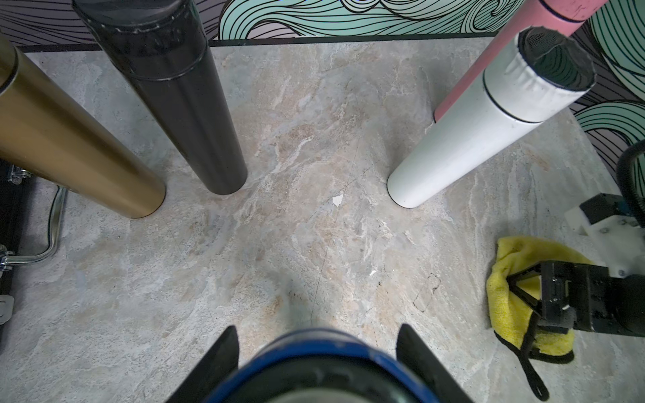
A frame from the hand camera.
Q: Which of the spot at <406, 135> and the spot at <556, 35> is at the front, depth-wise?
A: the spot at <556, 35>
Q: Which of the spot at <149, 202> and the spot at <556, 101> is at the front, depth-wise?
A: the spot at <556, 101>
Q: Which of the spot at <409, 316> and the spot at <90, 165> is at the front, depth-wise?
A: the spot at <90, 165>
